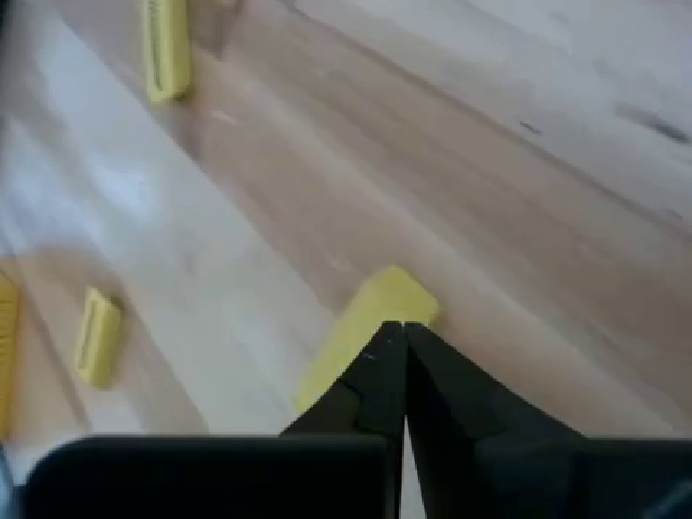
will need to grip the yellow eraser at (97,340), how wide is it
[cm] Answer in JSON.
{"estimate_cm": 2.3}
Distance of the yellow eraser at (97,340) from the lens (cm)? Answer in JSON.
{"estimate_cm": 24.8}
